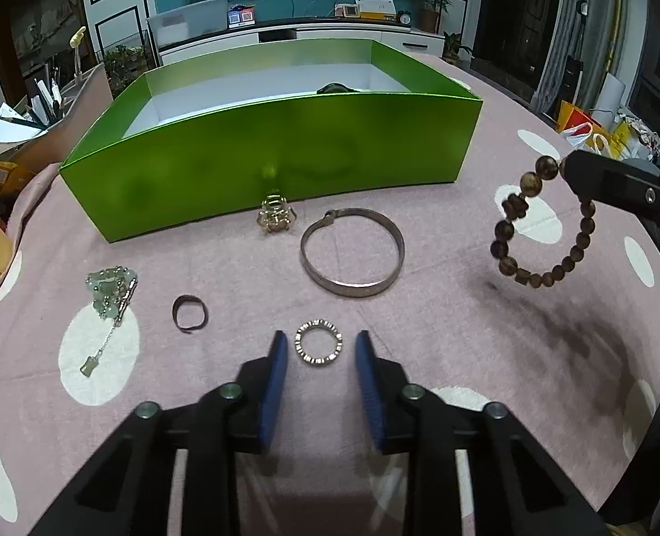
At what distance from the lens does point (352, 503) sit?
8.7 centimetres

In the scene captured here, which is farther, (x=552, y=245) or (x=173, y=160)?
(x=552, y=245)

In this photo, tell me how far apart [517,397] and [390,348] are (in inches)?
3.06

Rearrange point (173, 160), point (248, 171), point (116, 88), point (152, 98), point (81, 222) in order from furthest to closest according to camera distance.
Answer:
point (116, 88) > point (152, 98) > point (81, 222) > point (248, 171) > point (173, 160)

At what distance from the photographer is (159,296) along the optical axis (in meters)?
0.141

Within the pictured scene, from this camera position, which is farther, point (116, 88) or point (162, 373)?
point (116, 88)

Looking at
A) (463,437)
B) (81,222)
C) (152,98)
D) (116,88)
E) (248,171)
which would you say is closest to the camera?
(463,437)

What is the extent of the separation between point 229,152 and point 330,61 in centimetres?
22.9

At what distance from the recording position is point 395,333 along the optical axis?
0.134 m

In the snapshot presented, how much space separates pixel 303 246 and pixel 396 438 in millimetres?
114

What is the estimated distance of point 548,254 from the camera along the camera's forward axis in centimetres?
16.7

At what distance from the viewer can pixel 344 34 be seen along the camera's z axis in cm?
137.4

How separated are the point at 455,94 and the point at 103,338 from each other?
0.941 feet

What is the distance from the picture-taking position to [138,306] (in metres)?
0.136

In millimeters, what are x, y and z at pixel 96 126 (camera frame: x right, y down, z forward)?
(-176, -108, 138)

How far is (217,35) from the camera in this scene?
1.120 metres

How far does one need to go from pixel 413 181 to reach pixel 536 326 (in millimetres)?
132

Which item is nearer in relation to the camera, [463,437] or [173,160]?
[463,437]

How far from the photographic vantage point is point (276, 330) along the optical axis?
0.133 meters

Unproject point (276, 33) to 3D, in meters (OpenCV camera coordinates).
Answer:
(-0.320, -1.488, 1.302)

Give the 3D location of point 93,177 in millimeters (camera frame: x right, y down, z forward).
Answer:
(-140, -54, 117)

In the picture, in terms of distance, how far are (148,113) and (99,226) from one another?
0.177 metres

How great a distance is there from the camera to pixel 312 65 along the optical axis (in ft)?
0.881
